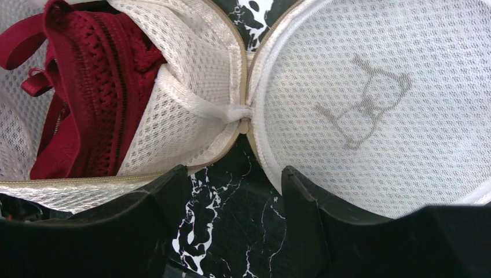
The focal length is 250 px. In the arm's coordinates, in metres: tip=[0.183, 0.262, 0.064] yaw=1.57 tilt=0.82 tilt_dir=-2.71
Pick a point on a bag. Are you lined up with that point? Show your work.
Bag: pixel (356, 102)
Going straight down, the gripper lands at: (255, 158)
Error right in the picture ≈ 0.066 m
Error up in the picture ≈ 0.041 m
Picture right, in the arm's axes = (cos(yaw), sin(yaw)) = (cos(1.57), sin(1.57)) = (0.001, 1.000)
Picture up, in the arm's axes = (-sin(yaw), cos(yaw)) = (-1.000, 0.001)
Move = error right × picture right + error up × picture up = 0.066 × (0.001, 1.000) + 0.041 × (-1.000, 0.001) = (-0.041, 0.066) m
New position = tip + move = (0.183, 0.262) + (-0.041, 0.066) = (0.142, 0.328) m
Length of the move = √((-0.041)² + 0.066²) = 0.078 m
Lined up (within 0.02 m)? 0.078 ≥ 0.02, so no
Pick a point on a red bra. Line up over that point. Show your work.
Red bra: pixel (105, 60)
Going straight down, the gripper lands at: (255, 158)
Error right in the picture ≈ -0.048 m
Error up in the picture ≈ 0.061 m
Picture right, in the arm's axes = (cos(yaw), sin(yaw)) = (cos(1.57), sin(1.57)) = (0.001, 1.000)
Picture up, in the arm's axes = (-sin(yaw), cos(yaw)) = (-1.000, 0.001)
Move = error right × picture right + error up × picture up = -0.048 × (0.001, 1.000) + 0.061 × (-1.000, 0.001) = (-0.061, -0.048) m
New position = tip + move = (0.183, 0.262) + (-0.061, -0.048) = (0.122, 0.214) m
Length of the move = √((-0.061)² + (-0.048)²) = 0.078 m
Lined up already (within 0.02 m)? 0.078 ≥ 0.02, so no
